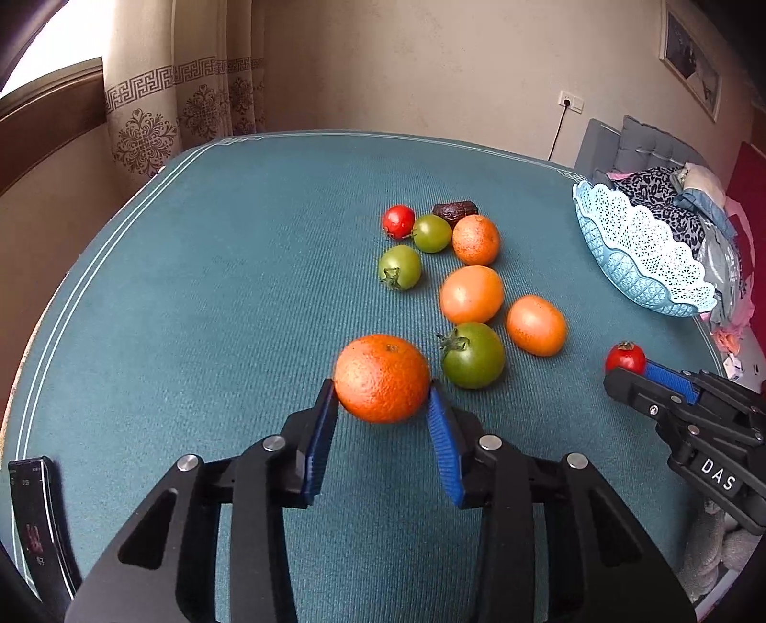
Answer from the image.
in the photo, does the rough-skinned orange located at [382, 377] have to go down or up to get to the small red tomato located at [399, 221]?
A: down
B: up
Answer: B
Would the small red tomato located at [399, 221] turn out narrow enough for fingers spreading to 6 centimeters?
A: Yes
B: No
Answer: A
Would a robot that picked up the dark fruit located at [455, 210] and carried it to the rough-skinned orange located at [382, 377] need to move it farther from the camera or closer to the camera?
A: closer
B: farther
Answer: A
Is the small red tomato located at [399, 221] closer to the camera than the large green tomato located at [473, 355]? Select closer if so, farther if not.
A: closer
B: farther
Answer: B
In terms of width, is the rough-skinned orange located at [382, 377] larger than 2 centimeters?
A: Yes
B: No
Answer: A
